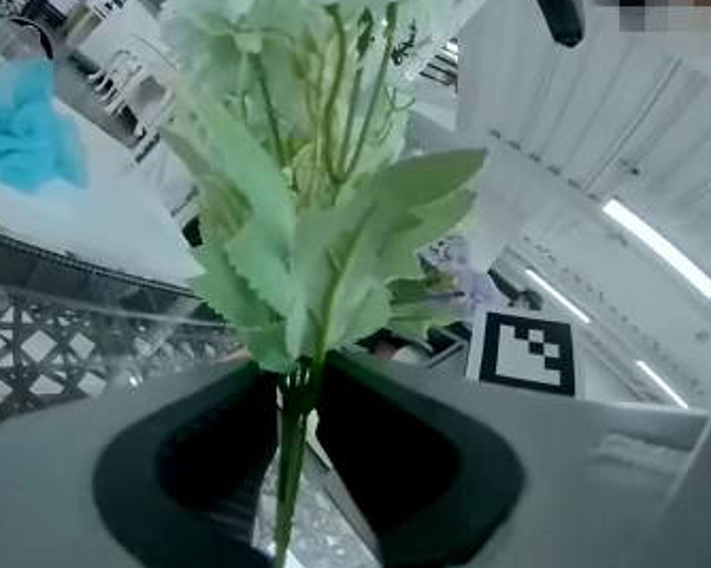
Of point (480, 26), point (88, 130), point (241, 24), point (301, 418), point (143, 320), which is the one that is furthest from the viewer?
point (480, 26)

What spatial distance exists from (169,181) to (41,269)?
71.1cm

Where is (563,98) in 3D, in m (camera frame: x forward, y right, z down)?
(2.004, 1.612, -1.252)

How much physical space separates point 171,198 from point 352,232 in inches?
37.31

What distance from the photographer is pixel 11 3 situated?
2.649 ft

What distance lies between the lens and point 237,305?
9.2cm

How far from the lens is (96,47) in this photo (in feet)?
6.509

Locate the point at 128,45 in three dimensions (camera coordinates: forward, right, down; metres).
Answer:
(2.064, -2.189, -2.305)

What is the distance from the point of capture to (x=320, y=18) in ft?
0.231

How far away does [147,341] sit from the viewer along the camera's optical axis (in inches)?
12.61

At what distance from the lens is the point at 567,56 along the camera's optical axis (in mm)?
1635

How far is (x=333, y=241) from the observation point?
8.7 cm

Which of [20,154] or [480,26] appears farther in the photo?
[480,26]

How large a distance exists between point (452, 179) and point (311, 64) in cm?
5.5

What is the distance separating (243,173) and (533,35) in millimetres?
2487

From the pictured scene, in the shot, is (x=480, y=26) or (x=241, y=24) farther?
(x=480, y=26)

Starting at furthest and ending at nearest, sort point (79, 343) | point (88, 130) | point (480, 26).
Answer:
point (480, 26) → point (88, 130) → point (79, 343)

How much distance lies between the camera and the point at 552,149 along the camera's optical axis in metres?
2.626

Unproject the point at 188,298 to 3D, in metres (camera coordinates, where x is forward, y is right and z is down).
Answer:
(0.466, -0.259, 0.032)

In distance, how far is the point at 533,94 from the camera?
2137 millimetres

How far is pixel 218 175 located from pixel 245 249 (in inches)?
0.99

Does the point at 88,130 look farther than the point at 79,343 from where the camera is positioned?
Yes
